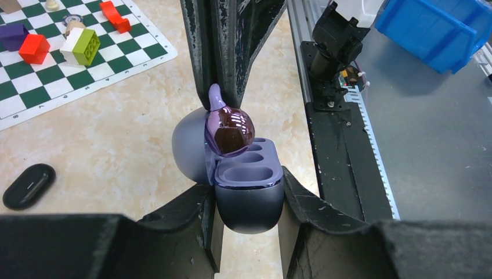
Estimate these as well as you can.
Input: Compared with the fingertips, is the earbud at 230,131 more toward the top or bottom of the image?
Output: Top
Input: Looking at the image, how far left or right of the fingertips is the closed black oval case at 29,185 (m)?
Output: 0.298 m left
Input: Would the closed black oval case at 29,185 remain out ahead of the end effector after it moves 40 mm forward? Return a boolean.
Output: True
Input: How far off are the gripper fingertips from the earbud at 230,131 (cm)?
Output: About 6.3 cm
